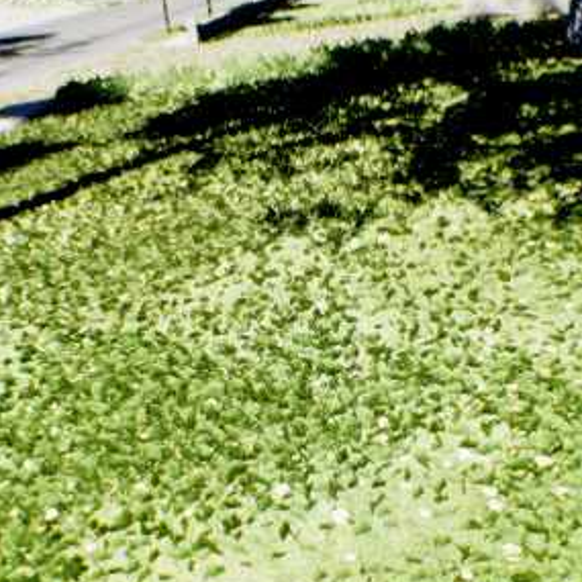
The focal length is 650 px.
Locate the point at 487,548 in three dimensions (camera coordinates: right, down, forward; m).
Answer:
(1.04, 1.37, 3.31)

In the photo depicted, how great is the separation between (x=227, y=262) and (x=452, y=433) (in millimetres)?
3620

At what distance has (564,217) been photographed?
6.62 meters

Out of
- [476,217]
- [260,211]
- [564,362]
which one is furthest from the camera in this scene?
[260,211]

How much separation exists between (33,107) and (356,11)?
20.4m

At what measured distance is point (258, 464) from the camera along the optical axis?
418 cm

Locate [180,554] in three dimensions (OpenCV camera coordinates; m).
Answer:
(-0.62, 1.50, 3.62)

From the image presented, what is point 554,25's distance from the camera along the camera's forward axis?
17.0 m

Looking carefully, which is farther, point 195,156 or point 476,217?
point 195,156

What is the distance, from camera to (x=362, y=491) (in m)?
3.86

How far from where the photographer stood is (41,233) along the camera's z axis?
9104 mm

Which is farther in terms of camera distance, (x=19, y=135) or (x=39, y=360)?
(x=19, y=135)

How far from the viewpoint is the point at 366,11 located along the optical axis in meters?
33.8

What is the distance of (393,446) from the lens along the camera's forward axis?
4.13 m

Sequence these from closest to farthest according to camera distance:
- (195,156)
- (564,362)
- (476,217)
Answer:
(564,362), (476,217), (195,156)

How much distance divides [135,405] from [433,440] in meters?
2.27

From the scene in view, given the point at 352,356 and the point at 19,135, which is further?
the point at 19,135

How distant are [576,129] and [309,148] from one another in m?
3.95

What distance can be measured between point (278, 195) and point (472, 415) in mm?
5188

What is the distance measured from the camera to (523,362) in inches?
185

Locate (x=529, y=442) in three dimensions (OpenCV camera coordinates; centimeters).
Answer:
(149, 95, 393)

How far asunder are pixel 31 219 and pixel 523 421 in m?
8.04

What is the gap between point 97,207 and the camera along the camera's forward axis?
32.0ft
